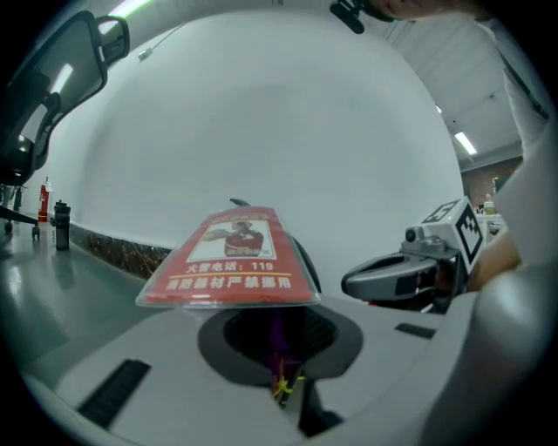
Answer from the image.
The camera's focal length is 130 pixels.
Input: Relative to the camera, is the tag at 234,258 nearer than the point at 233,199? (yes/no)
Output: Yes.
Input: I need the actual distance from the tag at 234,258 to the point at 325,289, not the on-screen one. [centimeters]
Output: 25.6 cm.
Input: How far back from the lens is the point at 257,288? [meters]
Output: 0.070 m.
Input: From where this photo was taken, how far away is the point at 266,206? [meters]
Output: 0.269 m.
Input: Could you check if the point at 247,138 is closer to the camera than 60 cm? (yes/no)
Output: Yes.
